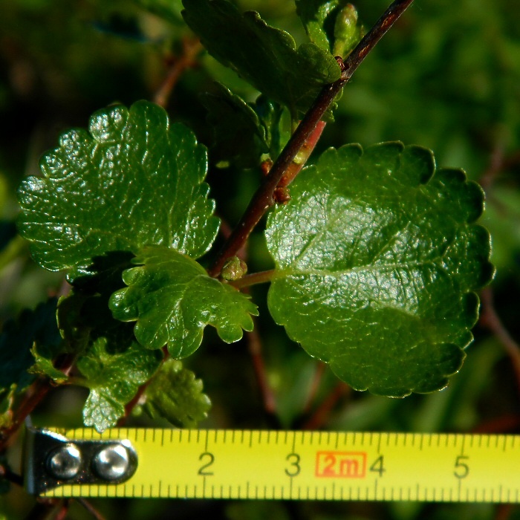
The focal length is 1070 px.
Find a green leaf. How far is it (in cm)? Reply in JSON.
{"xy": [379, 265], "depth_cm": 12.2}
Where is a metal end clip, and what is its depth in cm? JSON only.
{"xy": [74, 460], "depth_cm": 13.7}
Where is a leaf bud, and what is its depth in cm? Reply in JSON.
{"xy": [346, 30], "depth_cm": 11.6}
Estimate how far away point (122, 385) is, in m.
0.12
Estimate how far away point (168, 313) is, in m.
0.11
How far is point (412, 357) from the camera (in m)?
0.12
